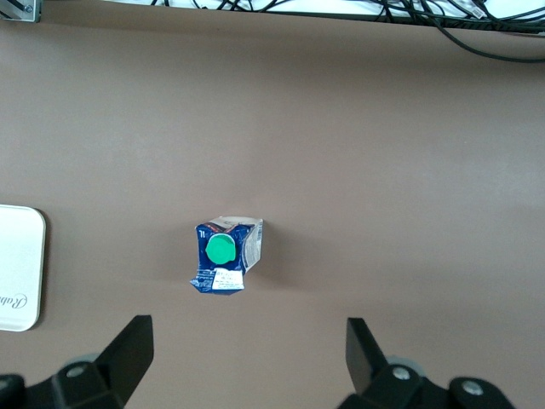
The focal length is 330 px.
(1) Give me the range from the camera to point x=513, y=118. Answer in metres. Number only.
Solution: 0.543
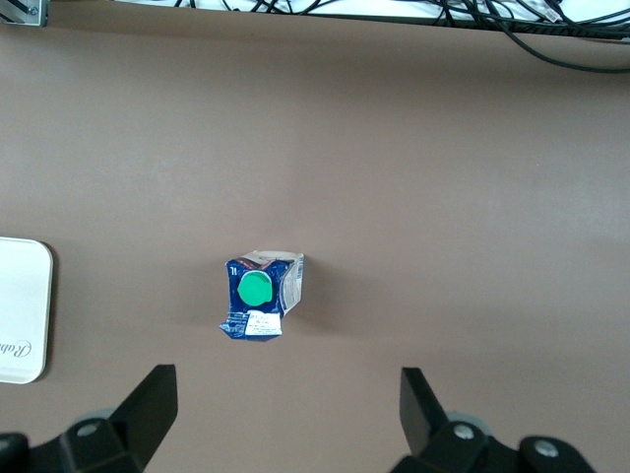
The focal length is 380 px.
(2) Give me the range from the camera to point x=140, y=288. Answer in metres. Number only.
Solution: 0.575
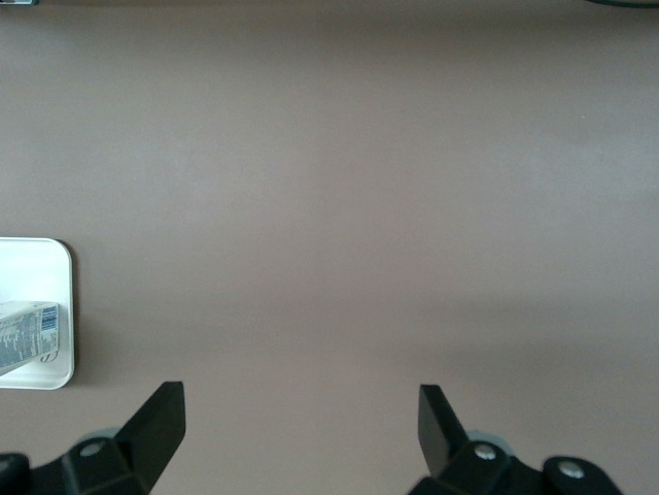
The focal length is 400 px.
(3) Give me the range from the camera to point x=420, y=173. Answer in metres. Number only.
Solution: 0.543
